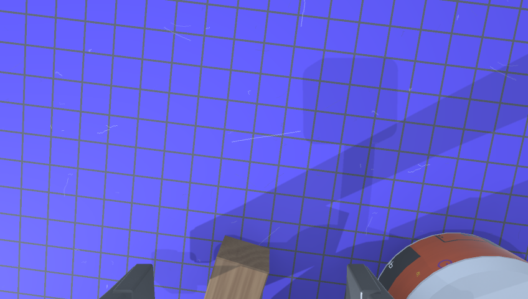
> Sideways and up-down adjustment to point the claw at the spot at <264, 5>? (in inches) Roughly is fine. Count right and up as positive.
(0, 6)
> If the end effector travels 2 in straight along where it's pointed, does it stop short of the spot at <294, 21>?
no
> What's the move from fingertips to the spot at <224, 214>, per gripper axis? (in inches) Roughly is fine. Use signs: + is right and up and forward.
(-1, 1, 1)
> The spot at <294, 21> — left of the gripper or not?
no
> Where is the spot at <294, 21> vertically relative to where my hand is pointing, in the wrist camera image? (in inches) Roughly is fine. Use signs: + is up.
5
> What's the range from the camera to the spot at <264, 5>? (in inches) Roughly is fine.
6
